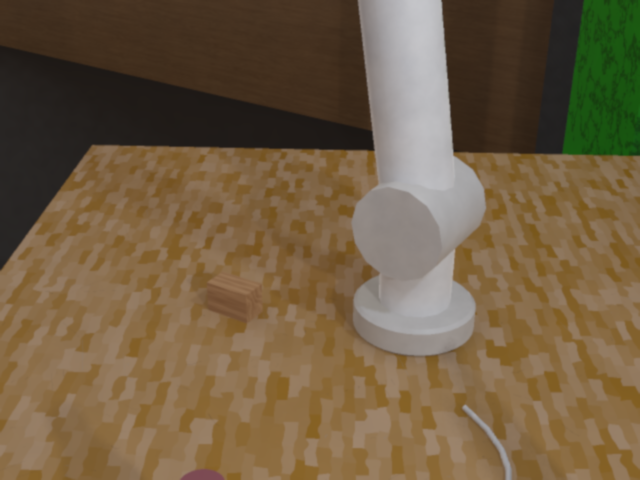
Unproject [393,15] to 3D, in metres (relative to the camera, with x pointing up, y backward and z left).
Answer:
(0.216, -0.857, -0.071)

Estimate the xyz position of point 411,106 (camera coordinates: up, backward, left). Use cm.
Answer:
(13.3, -89.0, -9.1)

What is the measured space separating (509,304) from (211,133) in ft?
8.891

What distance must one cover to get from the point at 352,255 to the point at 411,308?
222 millimetres

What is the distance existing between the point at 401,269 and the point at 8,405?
1.396 feet

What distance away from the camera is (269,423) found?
0.876 m

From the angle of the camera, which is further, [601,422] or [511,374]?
[511,374]

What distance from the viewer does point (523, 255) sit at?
1.196 m

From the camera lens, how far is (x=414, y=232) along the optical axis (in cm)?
91.9

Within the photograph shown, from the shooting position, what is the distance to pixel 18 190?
10.251ft

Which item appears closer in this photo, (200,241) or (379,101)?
(379,101)

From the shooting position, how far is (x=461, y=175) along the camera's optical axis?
38.07 inches

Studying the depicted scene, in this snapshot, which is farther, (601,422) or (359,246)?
(359,246)

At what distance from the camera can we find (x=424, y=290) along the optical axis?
0.972m

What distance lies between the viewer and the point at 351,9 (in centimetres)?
353.9

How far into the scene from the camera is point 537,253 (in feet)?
3.942

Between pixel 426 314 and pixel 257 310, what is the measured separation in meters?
0.202
